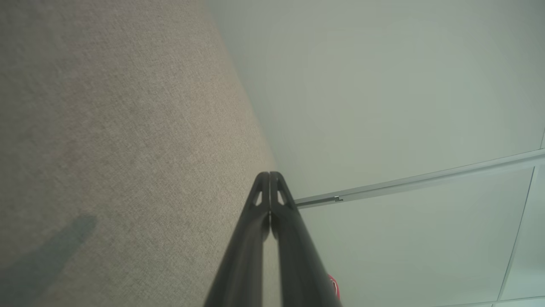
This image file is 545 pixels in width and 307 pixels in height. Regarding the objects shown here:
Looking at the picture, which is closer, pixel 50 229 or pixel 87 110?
pixel 50 229

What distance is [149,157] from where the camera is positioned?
0.171m

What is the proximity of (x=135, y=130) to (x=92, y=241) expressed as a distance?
85mm

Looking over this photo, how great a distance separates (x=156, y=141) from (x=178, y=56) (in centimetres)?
12.1

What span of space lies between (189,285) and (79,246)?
9.7cm

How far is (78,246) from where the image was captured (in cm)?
11.8

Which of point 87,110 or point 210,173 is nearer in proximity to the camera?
point 87,110

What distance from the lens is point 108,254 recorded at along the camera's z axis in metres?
0.132

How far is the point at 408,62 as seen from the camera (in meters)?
0.551

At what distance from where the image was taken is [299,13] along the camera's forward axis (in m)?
0.538

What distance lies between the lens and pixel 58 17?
0.127 metres

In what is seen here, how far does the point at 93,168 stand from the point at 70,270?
62mm

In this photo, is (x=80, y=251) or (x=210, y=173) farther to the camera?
(x=210, y=173)

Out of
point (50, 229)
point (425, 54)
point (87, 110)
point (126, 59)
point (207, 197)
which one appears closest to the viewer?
point (50, 229)

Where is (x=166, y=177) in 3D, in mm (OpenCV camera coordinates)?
(-95, 13, 182)

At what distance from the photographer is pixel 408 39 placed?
0.526 m

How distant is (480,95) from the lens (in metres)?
0.552

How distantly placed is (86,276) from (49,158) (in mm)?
73

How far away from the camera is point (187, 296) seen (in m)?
0.180

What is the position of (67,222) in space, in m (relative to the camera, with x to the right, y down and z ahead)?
(-0.120, 0.035, 0.115)

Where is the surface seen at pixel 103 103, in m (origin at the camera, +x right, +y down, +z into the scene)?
(-0.123, -0.043, 0.145)

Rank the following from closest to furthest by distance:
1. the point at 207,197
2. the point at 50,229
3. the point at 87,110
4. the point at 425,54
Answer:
the point at 50,229
the point at 87,110
the point at 207,197
the point at 425,54

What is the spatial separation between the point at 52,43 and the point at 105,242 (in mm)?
132
